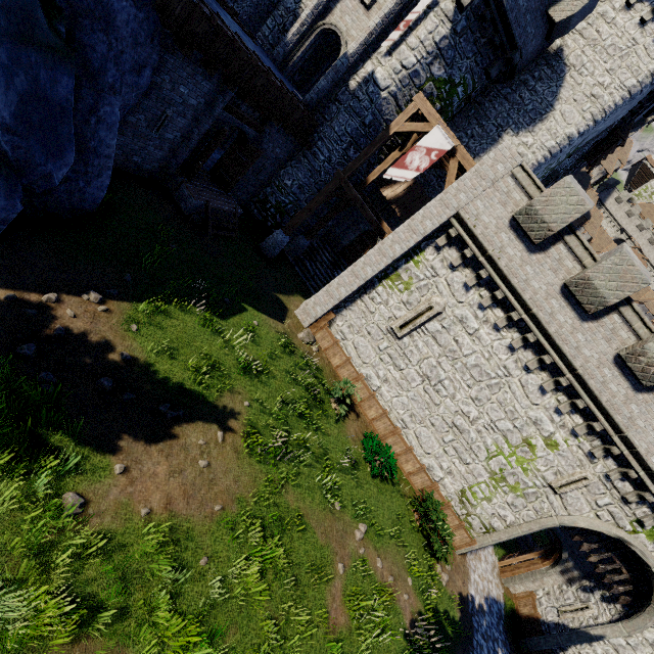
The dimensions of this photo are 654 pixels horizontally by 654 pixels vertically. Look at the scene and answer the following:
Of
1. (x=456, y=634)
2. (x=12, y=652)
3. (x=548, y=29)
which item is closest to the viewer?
(x=12, y=652)

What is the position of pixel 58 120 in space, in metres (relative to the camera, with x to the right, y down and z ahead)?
(-5.73, -4.42, 6.99)

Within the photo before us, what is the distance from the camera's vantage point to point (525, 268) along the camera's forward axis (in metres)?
12.0

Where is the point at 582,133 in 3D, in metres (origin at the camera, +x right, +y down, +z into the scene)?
(12.56, -9.50, 16.05)

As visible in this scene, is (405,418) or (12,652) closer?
(12,652)

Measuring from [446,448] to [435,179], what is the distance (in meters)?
14.3

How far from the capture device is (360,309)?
1514cm

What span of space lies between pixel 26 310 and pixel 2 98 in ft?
12.6

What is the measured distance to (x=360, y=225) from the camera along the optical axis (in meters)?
20.4

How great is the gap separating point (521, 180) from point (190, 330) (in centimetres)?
1233

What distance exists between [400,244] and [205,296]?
25.9 ft

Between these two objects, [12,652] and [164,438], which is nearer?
[12,652]

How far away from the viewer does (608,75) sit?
15.1 metres

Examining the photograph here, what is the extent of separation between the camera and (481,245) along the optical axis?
12406 mm

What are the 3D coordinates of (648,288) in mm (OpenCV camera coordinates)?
(49233, -5870, 50094)

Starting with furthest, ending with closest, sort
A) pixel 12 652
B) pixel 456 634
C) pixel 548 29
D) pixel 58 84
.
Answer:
pixel 548 29
pixel 456 634
pixel 58 84
pixel 12 652

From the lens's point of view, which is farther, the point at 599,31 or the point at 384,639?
the point at 599,31

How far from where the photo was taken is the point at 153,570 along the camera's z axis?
5918mm

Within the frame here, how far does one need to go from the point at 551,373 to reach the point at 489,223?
20.6 feet

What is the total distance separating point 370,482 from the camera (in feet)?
42.9

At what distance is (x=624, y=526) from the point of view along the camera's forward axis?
1259 cm

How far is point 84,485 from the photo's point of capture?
6.05 meters

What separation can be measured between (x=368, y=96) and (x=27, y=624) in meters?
19.5
